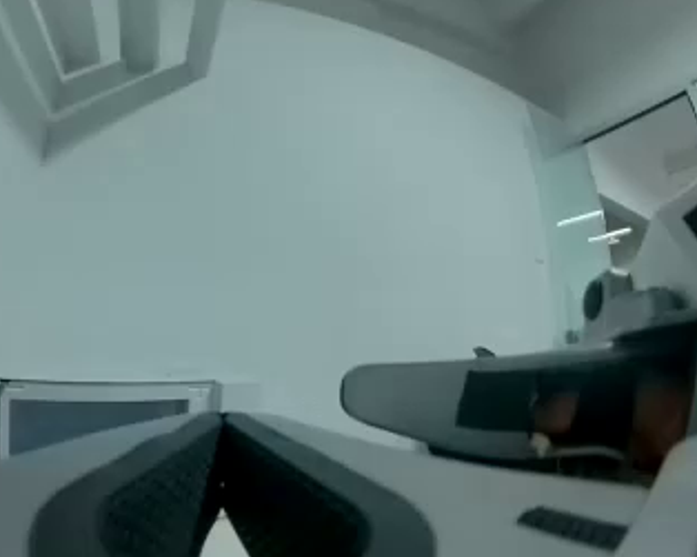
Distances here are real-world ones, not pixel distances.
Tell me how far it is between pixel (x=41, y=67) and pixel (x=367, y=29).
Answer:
The distance is about 157 cm.
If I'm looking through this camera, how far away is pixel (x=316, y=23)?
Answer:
Maybe 140 cm.
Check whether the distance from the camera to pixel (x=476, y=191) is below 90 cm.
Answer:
no
